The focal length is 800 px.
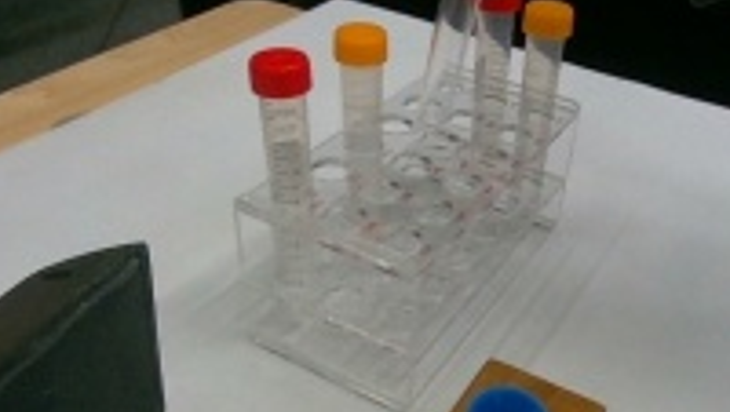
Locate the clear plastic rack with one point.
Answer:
[403, 267]

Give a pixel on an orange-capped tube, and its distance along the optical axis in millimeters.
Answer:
(359, 111), 325 millimeters

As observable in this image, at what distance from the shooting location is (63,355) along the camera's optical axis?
0.075 m

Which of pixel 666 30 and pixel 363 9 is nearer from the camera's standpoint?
pixel 363 9

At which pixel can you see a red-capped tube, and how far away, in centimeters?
(279, 133), 28.6 centimeters

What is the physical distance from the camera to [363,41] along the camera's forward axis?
31.0 centimetres

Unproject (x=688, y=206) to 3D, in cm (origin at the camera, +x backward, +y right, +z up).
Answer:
(-43.0, 18.2, 0.0)

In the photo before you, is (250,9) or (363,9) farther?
(250,9)

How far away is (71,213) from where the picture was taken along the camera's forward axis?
0.422 metres

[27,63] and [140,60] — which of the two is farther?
[27,63]

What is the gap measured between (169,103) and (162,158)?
2.58 inches

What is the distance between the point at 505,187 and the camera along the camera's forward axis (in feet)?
1.057

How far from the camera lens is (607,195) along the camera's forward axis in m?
0.439

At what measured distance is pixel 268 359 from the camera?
0.335 meters

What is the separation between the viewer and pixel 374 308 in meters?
0.329

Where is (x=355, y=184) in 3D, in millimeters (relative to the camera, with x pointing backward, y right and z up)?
(-317, -3, 8)

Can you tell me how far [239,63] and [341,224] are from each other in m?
0.310

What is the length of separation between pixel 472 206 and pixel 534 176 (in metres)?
0.080

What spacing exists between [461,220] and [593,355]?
0.094 metres

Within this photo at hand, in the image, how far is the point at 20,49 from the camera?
206.9 cm
